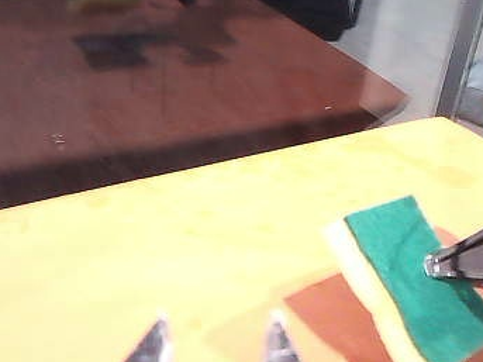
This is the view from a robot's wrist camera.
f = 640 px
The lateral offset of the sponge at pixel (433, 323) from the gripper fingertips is 98 mm right.
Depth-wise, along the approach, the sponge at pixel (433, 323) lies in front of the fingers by 204 mm.
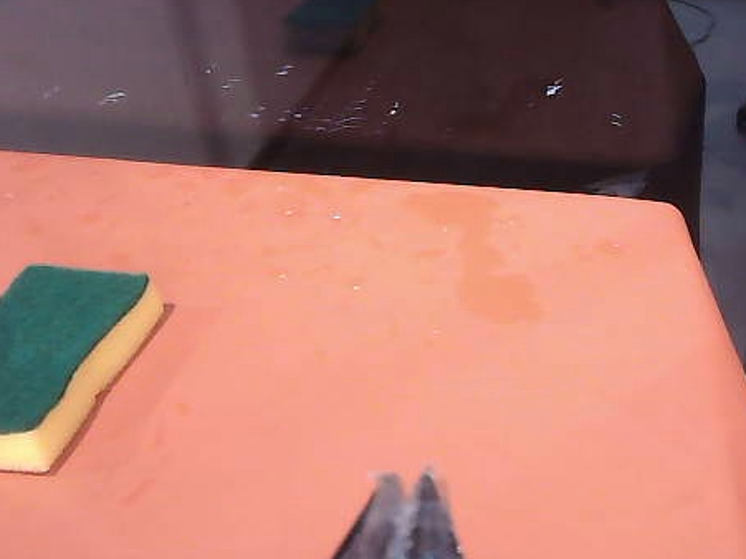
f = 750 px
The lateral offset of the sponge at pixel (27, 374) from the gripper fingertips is 195 mm left.
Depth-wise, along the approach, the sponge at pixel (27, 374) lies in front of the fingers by 174 mm.
